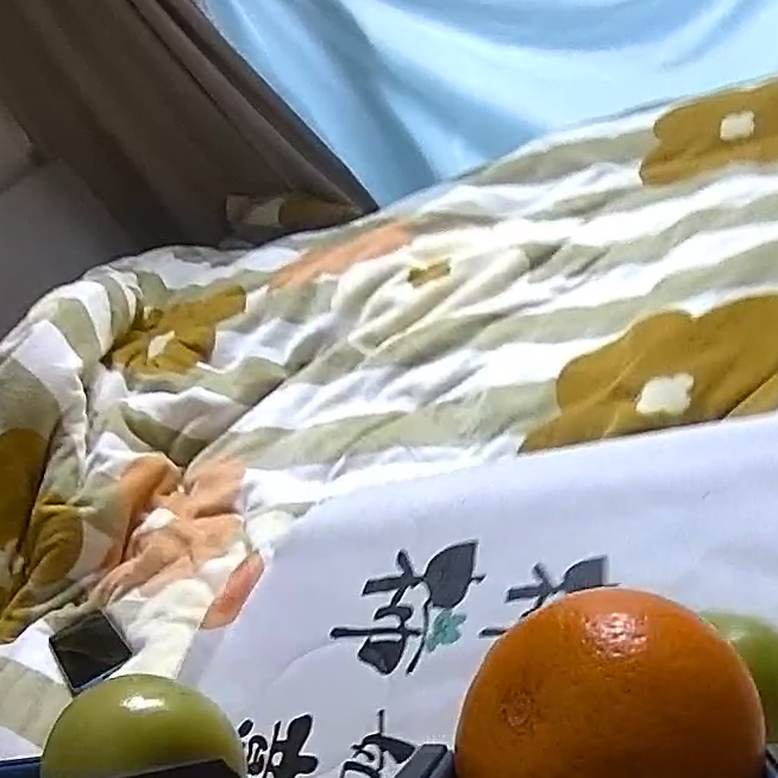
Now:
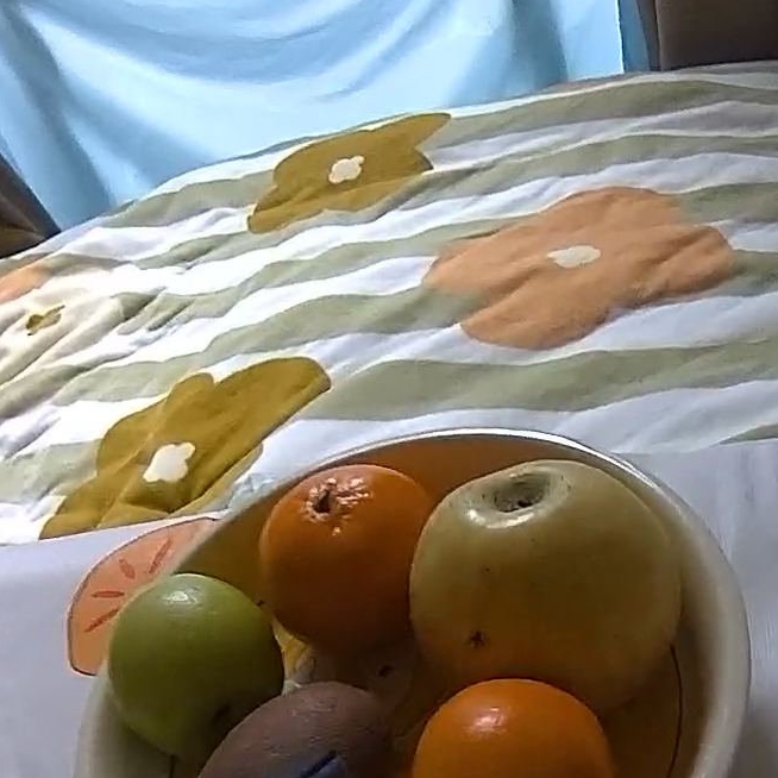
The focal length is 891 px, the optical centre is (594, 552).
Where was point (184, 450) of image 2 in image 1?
[682, 381]
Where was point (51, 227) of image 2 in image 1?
[371, 201]
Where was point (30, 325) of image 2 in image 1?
[412, 278]
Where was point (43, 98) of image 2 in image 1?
[355, 72]
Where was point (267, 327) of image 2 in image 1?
[732, 266]
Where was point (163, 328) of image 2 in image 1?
[584, 276]
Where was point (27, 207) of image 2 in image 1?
[344, 182]
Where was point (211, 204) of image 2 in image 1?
[590, 161]
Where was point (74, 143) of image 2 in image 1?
[393, 117]
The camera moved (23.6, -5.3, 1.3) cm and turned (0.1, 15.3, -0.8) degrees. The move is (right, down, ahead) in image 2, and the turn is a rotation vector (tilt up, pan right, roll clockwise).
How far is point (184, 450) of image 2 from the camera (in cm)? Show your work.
In image 1: (682, 381)
Lens distortion: too large to triangulate
Depth by eye ~ 72.0 cm
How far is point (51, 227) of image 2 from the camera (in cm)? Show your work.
In image 1: (371, 201)
Lens distortion: too large to triangulate
Depth by eye ~ 145.5 cm
